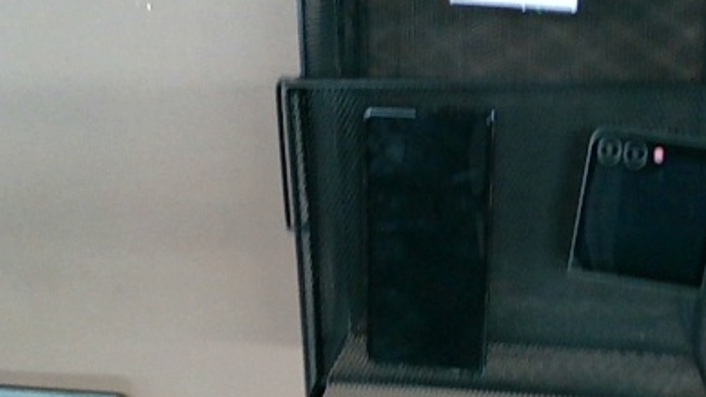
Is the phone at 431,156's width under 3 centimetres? no
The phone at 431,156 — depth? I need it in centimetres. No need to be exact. 39 centimetres, roughly.
